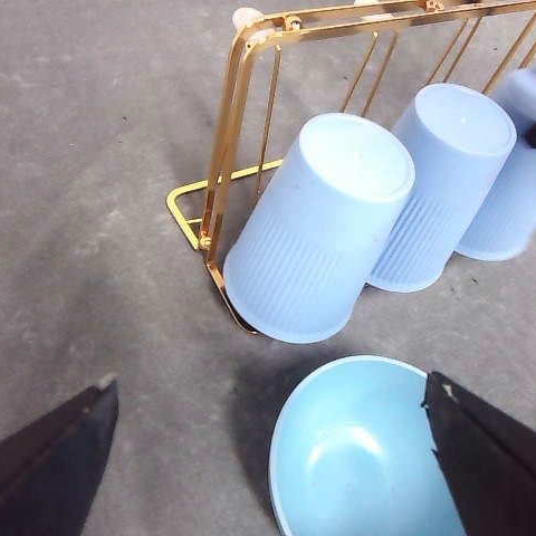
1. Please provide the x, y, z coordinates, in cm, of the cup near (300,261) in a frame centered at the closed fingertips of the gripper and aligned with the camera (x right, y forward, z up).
1.3, 12.8, 3.3
